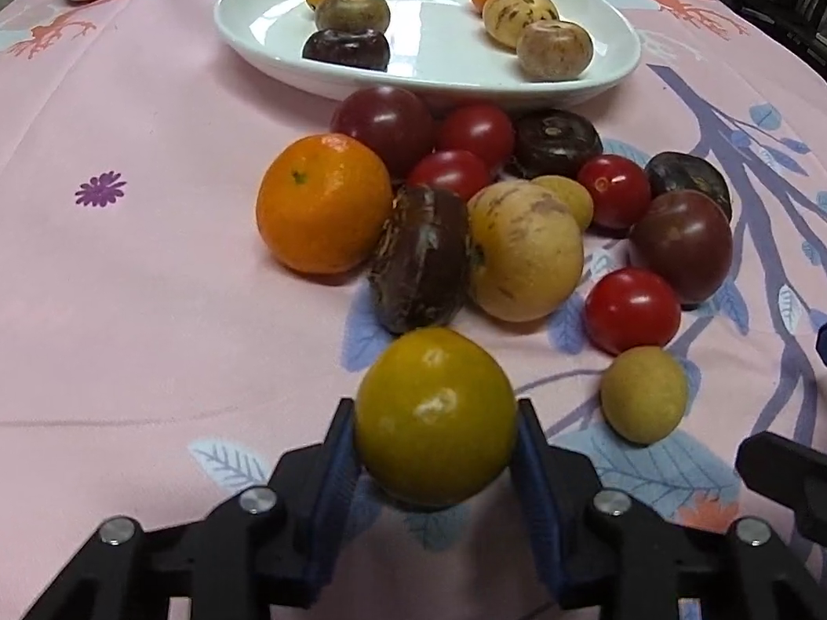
If the yellow-green citrus fruit seen at (x=435, y=417) stays put and the small tan fruit seen at (x=643, y=395) is nudged so they touch, which way is the small tan fruit seen at (x=643, y=395) nudged, left or right, as the camera sees it?
left
If the image is given a quarter turn counterclockwise, would the small tan fruit seen at (x=643, y=395) end up above or below the yellow-green citrus fruit seen at (x=435, y=417)?
above
